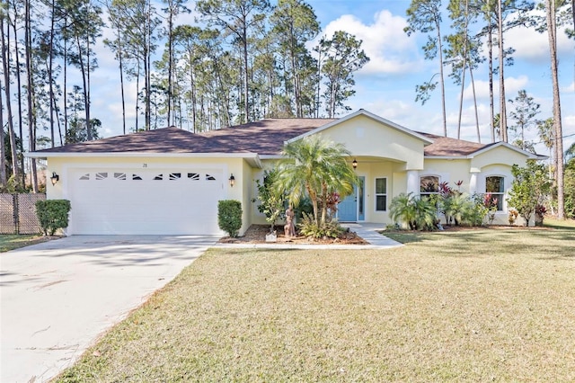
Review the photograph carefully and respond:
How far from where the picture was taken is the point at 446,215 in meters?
12.9

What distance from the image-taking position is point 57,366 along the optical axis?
275 centimetres

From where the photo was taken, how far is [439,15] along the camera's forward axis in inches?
948

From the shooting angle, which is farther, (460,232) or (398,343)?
(460,232)

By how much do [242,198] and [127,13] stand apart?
2221 centimetres

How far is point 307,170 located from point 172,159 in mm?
4632

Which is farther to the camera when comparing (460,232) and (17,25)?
(17,25)

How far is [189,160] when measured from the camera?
10234 millimetres

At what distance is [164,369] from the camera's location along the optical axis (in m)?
2.66

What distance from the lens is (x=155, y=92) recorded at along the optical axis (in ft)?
93.4

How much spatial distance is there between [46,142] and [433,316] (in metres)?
39.3

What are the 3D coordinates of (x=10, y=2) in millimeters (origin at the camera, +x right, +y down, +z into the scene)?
(-15687, -10703, 17453)

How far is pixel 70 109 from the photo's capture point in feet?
92.1

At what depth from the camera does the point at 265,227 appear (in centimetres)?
1252

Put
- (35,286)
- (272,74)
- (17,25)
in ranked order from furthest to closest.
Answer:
(272,74), (17,25), (35,286)

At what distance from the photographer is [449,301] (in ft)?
14.1

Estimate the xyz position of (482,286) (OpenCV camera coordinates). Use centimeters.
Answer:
(315, 153, 496)

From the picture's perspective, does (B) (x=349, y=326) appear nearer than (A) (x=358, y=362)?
No

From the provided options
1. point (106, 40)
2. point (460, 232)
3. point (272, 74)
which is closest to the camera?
point (460, 232)

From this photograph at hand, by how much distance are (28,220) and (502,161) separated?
1855 centimetres

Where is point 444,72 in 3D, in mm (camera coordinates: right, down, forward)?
(13202, -10025, 25969)

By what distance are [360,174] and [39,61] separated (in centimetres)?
2500

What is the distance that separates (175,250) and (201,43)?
81.8ft
